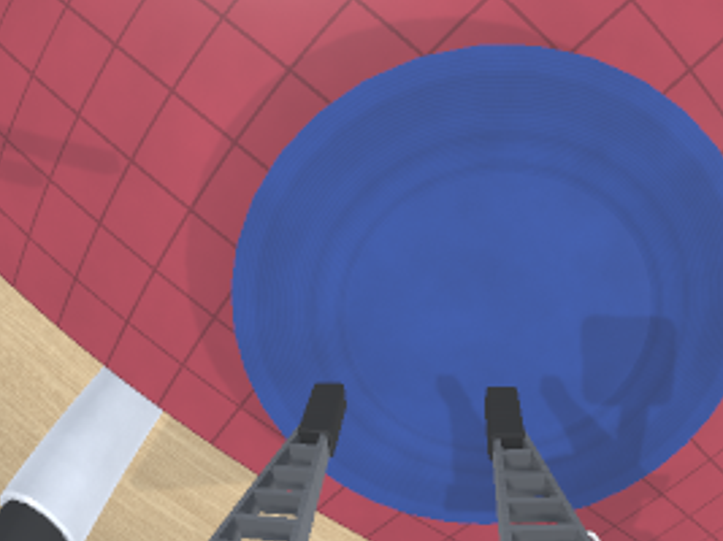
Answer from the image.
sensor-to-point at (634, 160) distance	0.201 metres.
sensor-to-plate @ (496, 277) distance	0.240 metres.
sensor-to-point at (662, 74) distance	0.194 metres.
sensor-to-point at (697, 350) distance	0.228 metres.
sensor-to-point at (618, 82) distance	0.184 metres.
